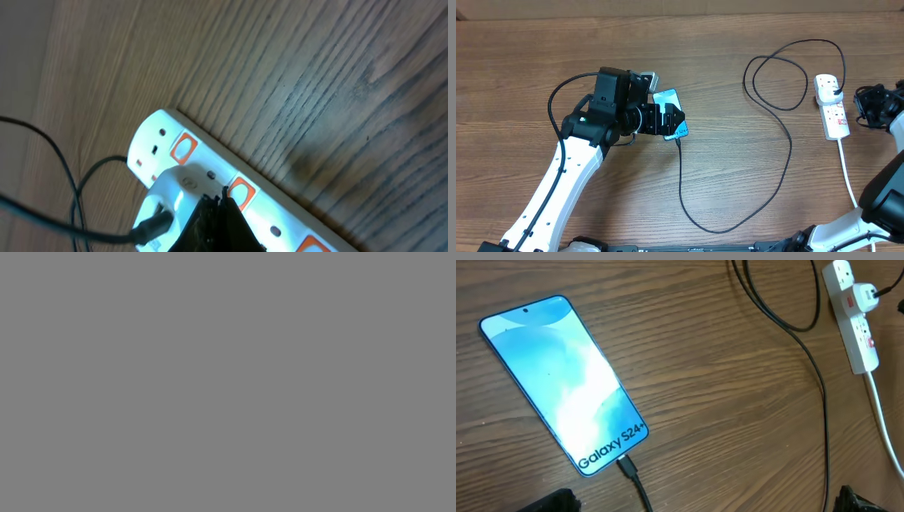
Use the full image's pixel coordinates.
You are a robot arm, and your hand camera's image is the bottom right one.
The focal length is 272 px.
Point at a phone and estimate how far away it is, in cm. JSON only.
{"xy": [563, 382], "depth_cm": 24.3}
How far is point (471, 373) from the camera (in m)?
0.22
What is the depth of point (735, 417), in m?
0.35
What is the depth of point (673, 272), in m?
0.33
